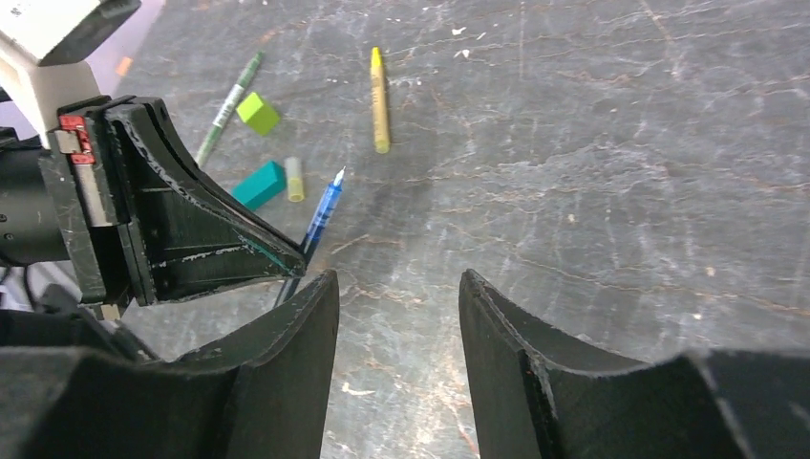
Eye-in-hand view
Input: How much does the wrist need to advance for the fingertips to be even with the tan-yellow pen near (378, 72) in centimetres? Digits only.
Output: 23.7
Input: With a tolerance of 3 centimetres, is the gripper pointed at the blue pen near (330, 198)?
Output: nope
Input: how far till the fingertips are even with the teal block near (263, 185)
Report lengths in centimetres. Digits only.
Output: 17.3
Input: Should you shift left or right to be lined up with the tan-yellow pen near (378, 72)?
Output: left
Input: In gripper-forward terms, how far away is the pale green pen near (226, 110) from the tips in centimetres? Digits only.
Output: 28.3
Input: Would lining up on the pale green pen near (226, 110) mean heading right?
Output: nope
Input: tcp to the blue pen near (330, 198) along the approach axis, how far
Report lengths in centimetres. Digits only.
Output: 8.2
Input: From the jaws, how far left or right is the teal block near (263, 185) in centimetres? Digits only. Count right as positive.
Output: -11.9
